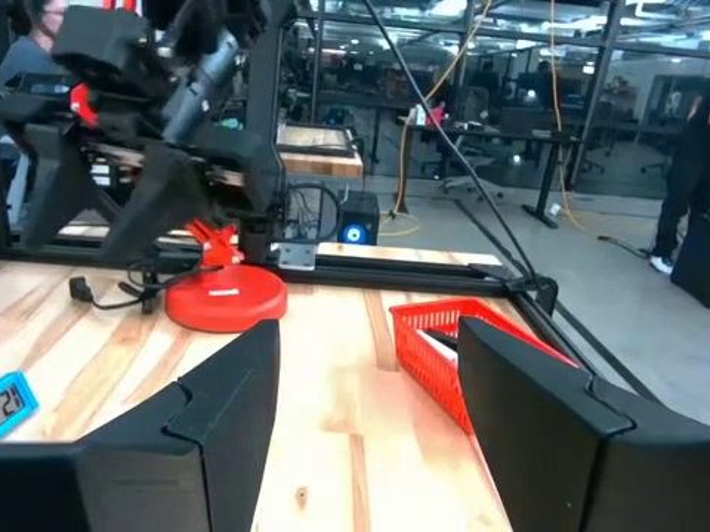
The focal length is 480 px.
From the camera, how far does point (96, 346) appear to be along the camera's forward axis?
1.566ft

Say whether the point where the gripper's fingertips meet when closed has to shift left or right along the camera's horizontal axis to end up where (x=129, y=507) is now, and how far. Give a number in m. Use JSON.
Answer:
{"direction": "left", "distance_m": 0.026}

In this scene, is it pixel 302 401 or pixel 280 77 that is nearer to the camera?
pixel 302 401

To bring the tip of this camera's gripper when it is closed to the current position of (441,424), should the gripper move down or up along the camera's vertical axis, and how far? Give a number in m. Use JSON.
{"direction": "down", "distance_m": 0.122}

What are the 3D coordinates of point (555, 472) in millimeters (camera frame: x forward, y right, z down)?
(71, 29, 30)

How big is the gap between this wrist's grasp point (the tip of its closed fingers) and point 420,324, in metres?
0.415

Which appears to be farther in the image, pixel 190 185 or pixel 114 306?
pixel 114 306

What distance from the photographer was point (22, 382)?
0.360 meters

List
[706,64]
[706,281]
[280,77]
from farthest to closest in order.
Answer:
[706,64], [706,281], [280,77]

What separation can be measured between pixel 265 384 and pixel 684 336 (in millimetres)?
3095

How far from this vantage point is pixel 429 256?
81.9cm

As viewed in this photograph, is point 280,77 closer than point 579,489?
No

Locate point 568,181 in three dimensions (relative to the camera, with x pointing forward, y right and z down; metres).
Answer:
(4.611, 2.002, -0.800)

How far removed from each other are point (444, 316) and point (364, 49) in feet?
13.063

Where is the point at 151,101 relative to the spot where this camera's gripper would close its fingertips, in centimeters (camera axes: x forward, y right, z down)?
(17.9, -13.0, -11.9)

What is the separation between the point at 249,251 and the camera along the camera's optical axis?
65.5 cm

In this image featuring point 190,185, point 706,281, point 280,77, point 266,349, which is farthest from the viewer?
point 706,281

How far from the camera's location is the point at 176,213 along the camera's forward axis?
30.4 cm

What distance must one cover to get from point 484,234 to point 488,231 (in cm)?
9.0

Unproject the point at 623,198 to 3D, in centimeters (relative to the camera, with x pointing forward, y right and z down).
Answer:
(474.9, 258.3, -65.0)

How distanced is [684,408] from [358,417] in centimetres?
209.0

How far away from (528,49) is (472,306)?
13.887 feet

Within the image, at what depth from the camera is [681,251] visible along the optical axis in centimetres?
325.2

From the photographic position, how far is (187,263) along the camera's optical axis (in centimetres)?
61.1

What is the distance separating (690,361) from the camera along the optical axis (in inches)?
93.08

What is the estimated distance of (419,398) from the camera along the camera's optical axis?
0.460 m

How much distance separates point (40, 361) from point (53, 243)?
0.973 feet
